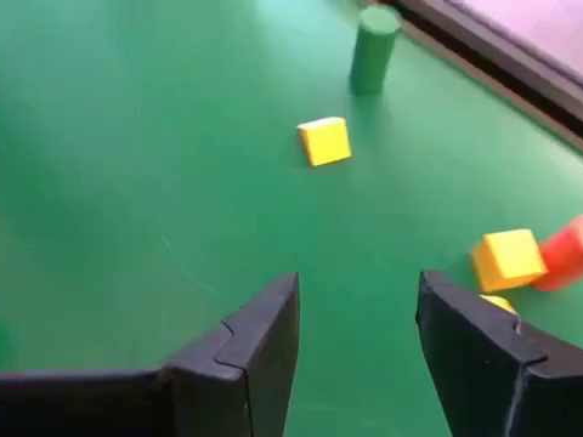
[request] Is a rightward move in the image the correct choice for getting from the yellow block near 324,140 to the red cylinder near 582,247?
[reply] yes
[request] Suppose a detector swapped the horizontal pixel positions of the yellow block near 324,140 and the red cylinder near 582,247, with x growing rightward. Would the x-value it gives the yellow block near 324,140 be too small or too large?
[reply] too large
